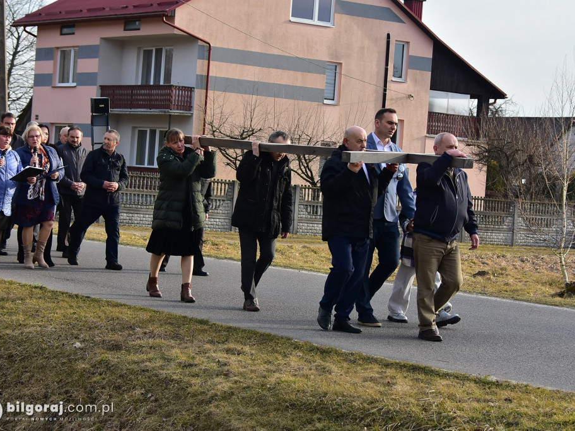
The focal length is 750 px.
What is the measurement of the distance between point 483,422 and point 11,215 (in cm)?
832

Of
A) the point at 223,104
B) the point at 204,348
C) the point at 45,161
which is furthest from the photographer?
the point at 223,104

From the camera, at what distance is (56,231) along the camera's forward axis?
17.9 m

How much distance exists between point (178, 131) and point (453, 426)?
5.17 metres

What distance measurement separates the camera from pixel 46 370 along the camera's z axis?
6481 mm

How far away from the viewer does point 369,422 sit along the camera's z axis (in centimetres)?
491

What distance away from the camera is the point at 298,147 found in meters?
7.65

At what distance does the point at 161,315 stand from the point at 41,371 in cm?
159

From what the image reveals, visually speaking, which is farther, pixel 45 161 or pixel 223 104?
pixel 223 104

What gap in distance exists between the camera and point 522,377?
607cm

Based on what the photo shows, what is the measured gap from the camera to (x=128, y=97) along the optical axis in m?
33.0

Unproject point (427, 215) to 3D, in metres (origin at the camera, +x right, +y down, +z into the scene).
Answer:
(1.37, 0.00, 7.35)

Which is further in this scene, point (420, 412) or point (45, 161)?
point (45, 161)

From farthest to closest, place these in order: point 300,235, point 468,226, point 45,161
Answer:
point 300,235
point 45,161
point 468,226

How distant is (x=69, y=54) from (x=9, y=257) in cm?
2528

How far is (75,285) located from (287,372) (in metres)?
4.78

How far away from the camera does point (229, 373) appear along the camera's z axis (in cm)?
583

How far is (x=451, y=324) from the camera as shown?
27.8ft

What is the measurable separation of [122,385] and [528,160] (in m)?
32.9

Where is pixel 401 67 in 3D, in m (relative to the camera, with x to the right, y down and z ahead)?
(5.43, -7.04, 35.49)

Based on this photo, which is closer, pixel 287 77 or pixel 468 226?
pixel 468 226

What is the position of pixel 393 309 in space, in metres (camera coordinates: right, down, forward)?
(1.21, 1.07, 8.56)

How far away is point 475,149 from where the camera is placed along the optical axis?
39.1 metres
